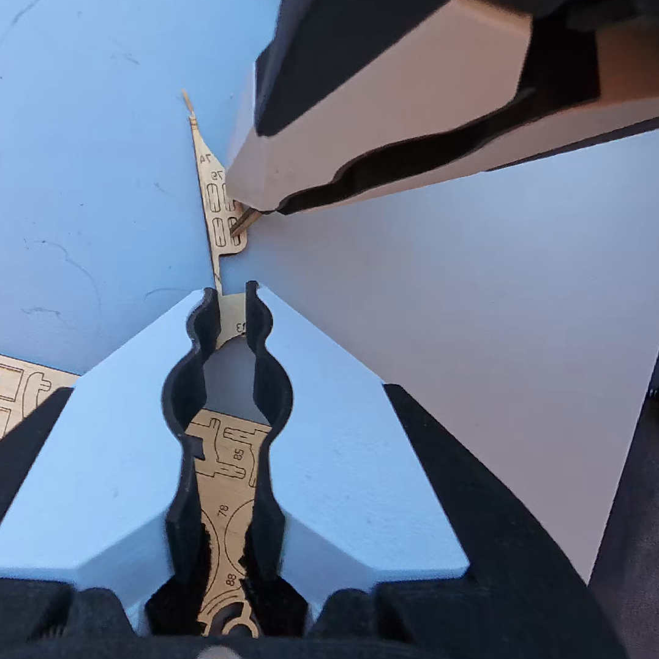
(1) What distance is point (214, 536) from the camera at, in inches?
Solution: 5.9 inches
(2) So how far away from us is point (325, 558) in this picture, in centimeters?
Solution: 6.7 centimeters
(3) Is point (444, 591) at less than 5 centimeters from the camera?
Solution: no
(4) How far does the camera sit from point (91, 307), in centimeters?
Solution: 14.3 centimeters
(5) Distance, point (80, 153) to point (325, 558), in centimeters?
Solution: 13.9 centimeters
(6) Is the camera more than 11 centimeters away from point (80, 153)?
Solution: yes
